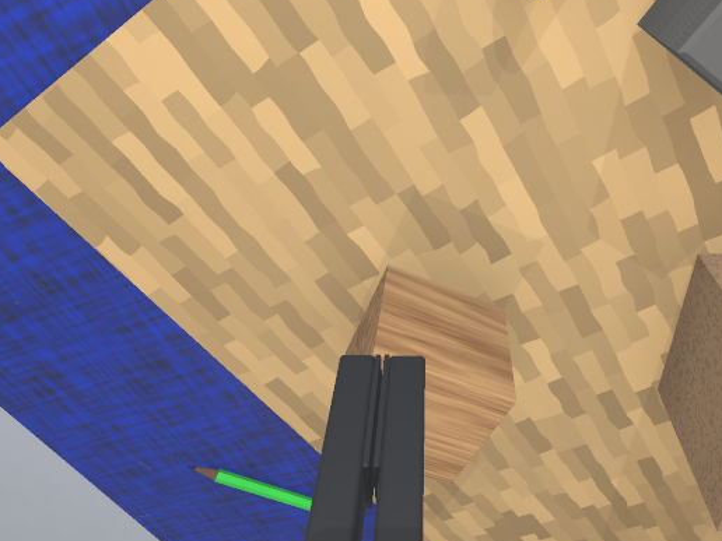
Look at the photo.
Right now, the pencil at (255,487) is 24.3 centimeters from the gripper tips.
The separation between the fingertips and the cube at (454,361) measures 6.4 centimeters.
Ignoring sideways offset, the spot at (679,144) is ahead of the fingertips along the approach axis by 9.5 centimeters.
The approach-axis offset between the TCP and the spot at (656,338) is 9.5 centimeters.
